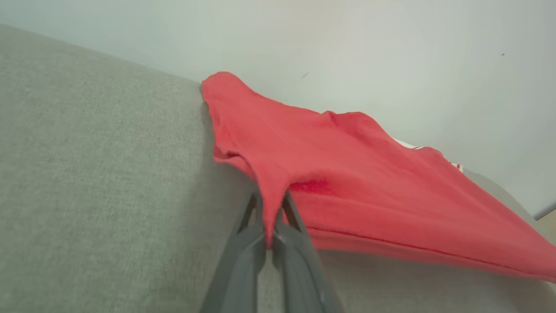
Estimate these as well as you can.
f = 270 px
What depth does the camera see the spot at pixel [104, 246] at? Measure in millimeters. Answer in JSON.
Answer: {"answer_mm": 121}
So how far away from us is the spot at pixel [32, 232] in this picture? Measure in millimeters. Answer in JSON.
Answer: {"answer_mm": 111}
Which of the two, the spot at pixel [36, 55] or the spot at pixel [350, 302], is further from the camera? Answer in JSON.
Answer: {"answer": "spot at pixel [36, 55]"}
